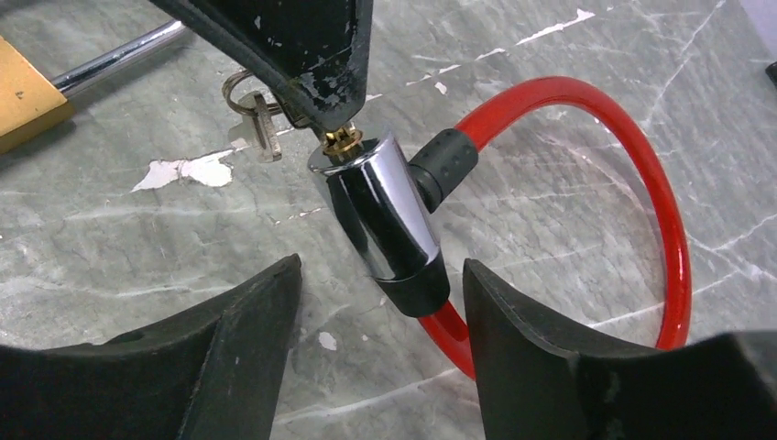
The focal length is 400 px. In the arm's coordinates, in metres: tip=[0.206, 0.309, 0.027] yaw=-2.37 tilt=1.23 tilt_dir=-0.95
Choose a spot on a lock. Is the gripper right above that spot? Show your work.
Lock: at (36, 107)
Spot straight below the gripper: (380, 268)
Gap right in the image ≈ -0.115 m
Gap up in the image ≈ 0.041 m
Image right, in the arm's axes = (cos(yaw), sin(yaw)) = (cos(-2.37), sin(-2.37)) = (-0.717, -0.697)
Image up, in the arm's axes = (-sin(yaw), cos(yaw)) = (0.697, -0.717)
Move = gap right × image right + gap up × image up = -0.115 × (-0.717, -0.697) + 0.041 × (0.697, -0.717) = (0.111, 0.051) m
Goal = tip + move = (0.206, 0.309) + (0.111, 0.051) = (0.317, 0.360) m
Length of the move = √(0.111² + 0.051²) = 0.122 m
Lined up (within 0.02 m)? 0.122 ≥ 0.02, so no
